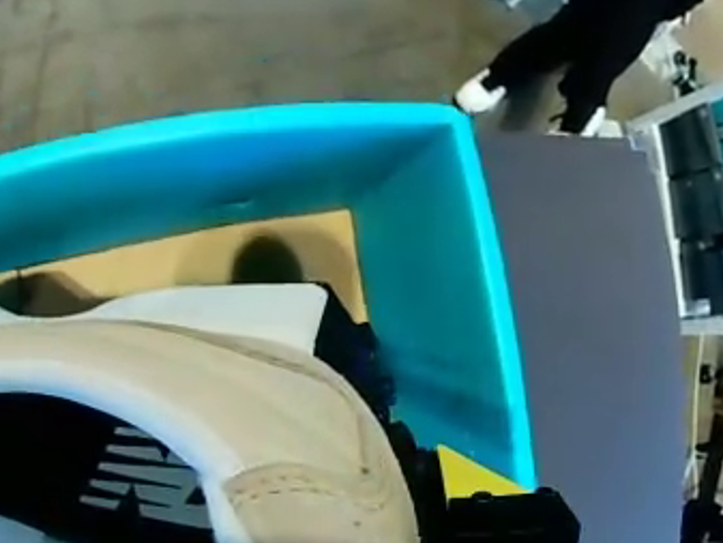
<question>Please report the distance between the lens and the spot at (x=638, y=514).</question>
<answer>33.4 centimeters.</answer>
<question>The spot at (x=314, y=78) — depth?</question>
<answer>110.4 centimeters.</answer>
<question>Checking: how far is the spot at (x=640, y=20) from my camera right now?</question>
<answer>77.3 centimeters.</answer>
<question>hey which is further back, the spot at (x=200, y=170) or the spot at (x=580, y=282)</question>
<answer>The spot at (x=580, y=282).</answer>
